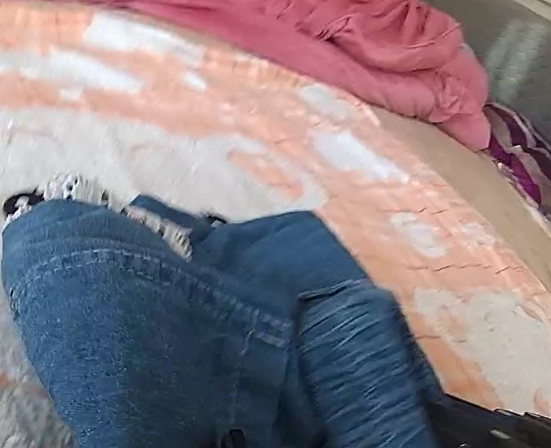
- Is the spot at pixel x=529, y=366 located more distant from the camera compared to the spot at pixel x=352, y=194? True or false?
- False.
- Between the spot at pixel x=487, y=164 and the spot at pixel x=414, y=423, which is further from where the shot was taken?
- The spot at pixel x=487, y=164.
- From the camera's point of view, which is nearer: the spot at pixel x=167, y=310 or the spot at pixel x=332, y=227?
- The spot at pixel x=167, y=310.
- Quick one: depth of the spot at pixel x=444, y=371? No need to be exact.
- About 266 millimeters.
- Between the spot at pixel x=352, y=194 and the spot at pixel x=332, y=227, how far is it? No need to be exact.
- About 86 millimeters.
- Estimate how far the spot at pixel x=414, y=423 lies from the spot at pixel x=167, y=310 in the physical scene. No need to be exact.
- About 82 millimeters.
